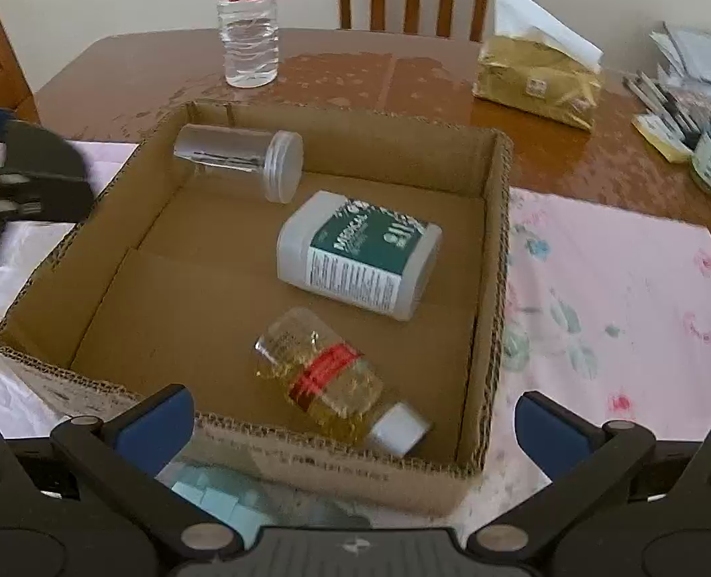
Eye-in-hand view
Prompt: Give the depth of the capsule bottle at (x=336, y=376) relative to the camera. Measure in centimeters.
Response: Maybe 22 cm.

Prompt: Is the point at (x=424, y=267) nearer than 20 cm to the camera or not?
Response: No

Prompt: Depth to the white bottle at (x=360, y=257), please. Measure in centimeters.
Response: About 26 cm.

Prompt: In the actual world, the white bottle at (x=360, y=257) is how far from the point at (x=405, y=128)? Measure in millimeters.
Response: Around 127 mm.

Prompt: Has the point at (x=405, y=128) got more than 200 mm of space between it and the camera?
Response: Yes

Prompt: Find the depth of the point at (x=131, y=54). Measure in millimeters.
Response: Depth: 581 mm.

